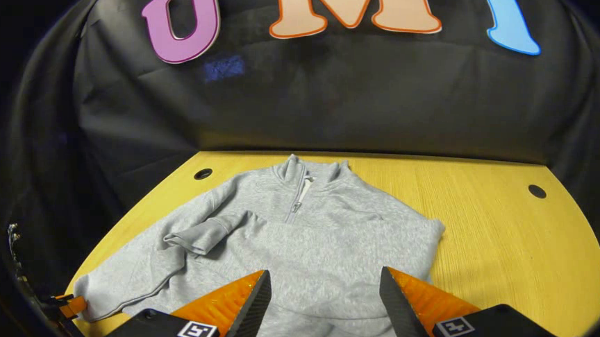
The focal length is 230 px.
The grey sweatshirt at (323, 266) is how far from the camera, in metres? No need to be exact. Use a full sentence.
The grey sweatshirt at (323, 266) is at a depth of 0.27 m.
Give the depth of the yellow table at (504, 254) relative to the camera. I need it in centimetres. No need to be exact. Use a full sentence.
Seen from the camera, the yellow table at (504, 254) lies at a depth of 22 cm.
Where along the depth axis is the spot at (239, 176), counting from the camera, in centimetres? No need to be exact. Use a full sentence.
Seen from the camera, the spot at (239, 176) lies at a depth of 50 cm.
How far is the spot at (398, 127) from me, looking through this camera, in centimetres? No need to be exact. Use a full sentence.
The range from the camera to the spot at (398, 127) is 48 cm.
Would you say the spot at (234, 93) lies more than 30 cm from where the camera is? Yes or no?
yes
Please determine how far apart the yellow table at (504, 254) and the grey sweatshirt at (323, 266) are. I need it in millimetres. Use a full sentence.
The straight-line distance between the yellow table at (504, 254) and the grey sweatshirt at (323, 266) is 298 mm.
